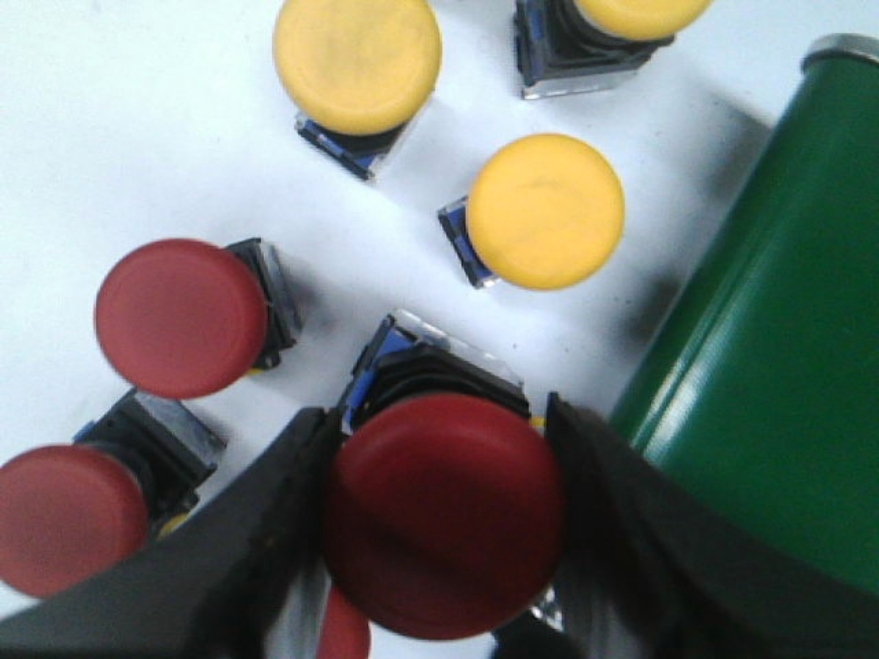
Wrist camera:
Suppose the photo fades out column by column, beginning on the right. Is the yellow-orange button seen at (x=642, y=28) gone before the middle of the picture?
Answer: yes
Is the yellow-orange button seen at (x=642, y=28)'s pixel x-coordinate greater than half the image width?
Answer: yes
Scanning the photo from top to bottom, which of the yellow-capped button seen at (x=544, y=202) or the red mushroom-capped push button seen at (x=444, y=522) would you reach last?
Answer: the red mushroom-capped push button
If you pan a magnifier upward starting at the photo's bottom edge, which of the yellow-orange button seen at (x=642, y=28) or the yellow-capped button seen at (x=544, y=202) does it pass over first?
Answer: the yellow-capped button
